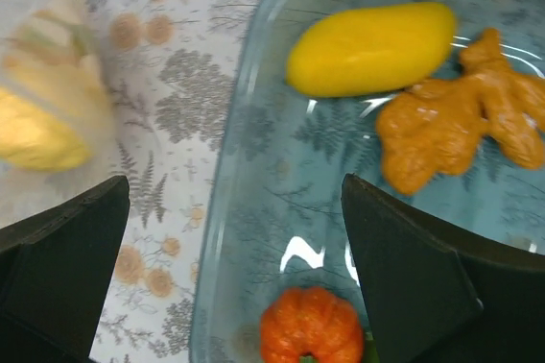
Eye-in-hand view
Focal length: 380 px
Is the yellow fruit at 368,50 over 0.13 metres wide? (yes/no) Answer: No.
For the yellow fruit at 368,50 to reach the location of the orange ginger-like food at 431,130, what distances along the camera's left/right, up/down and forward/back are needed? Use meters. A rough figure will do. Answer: 0.05 metres right, then 0.05 metres down, then 0.01 metres forward.
